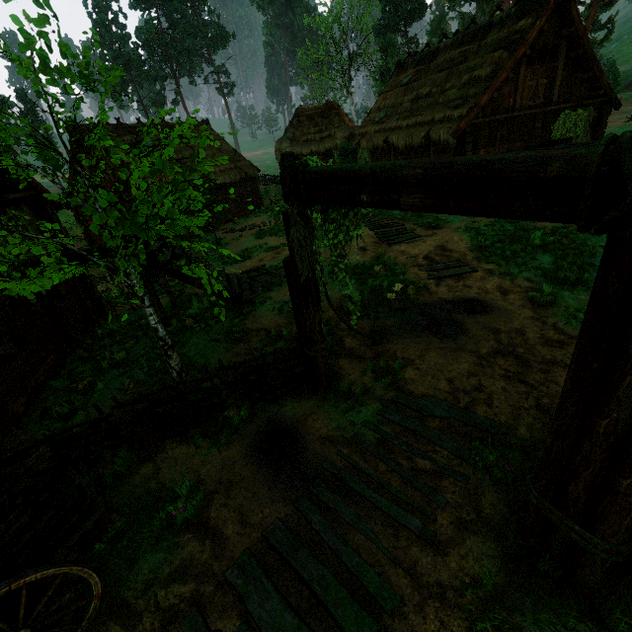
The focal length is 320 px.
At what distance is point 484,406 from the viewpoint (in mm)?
4789

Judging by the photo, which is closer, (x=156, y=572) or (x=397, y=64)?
(x=156, y=572)

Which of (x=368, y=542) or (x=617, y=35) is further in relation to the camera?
(x=617, y=35)

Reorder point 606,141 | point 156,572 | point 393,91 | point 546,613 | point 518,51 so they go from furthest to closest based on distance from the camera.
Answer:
point 393,91 > point 518,51 > point 156,572 > point 546,613 > point 606,141

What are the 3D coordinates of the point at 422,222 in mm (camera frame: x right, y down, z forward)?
(4774, -4197, 14211)

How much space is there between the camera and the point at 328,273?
34.2ft

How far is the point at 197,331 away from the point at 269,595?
5.79 metres

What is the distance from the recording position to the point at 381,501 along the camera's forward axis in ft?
12.3

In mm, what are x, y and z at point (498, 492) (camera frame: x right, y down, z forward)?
(2129, 2060, 3693)

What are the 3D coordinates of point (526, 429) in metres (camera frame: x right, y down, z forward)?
(2.92, 1.56, 4.37)

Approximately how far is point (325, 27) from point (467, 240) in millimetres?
60748

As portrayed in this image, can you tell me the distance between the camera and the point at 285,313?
27.1ft

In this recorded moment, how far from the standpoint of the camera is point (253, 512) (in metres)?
3.85

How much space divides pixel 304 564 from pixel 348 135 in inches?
1049

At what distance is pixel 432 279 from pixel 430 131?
412 inches

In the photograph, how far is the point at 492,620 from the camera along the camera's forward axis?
105 inches

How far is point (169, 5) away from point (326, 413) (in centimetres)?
8352

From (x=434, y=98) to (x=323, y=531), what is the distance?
19.4m

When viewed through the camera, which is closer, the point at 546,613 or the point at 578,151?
the point at 578,151

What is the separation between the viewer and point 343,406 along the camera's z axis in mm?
5129

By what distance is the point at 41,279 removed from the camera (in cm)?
290

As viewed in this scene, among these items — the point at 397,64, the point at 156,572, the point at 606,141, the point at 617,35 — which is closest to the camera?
the point at 606,141

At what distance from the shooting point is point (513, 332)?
6227mm
